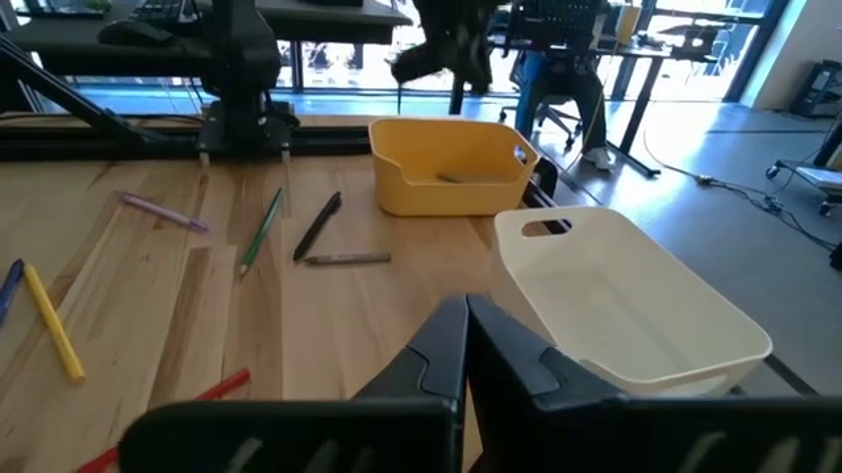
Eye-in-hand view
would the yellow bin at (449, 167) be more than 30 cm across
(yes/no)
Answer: no
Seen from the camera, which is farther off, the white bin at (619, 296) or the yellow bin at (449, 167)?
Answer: the yellow bin
